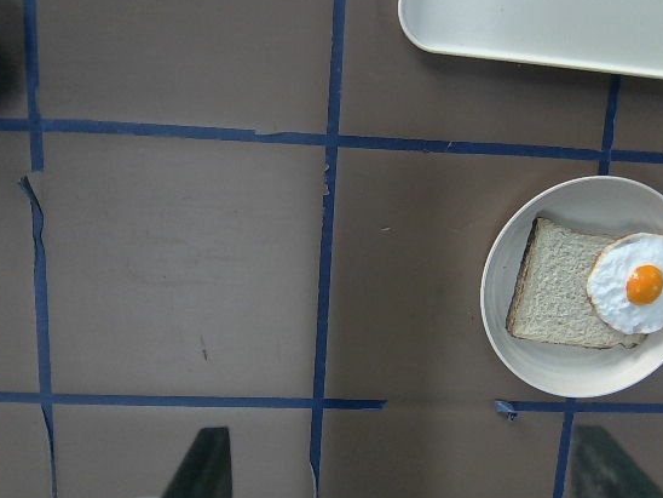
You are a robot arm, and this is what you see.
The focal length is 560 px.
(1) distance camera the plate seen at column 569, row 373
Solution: Approximately 50.8 cm
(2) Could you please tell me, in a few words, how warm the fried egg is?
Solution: Sorry, the photo can't show that.
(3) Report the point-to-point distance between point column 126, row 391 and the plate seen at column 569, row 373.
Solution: Approximately 40.1 cm
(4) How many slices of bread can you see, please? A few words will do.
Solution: Just one slice.
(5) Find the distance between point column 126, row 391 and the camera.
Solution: Approximately 51.1 cm
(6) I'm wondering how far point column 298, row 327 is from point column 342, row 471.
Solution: Approximately 14.9 cm
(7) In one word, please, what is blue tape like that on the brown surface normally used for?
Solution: Masking
